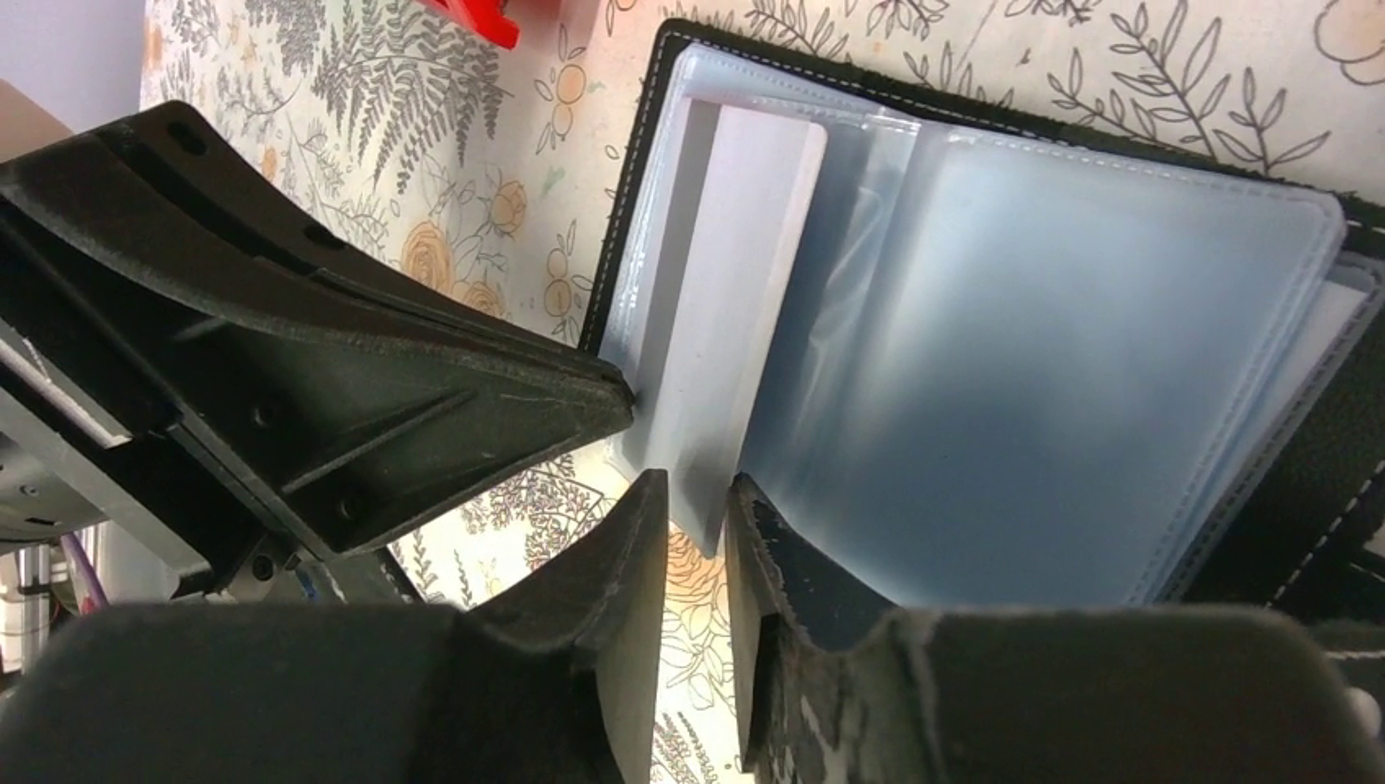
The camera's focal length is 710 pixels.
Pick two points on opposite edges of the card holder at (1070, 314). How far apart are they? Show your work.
Actual size ≈ 14.9 cm
Edge pixels: (602, 262), (1284, 443)
Size in pixels = sqrt((1284 - 602)^2 + (443 - 262)^2) = 706 px
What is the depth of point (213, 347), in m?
0.149
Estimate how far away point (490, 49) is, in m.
0.228
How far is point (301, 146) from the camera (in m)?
0.334
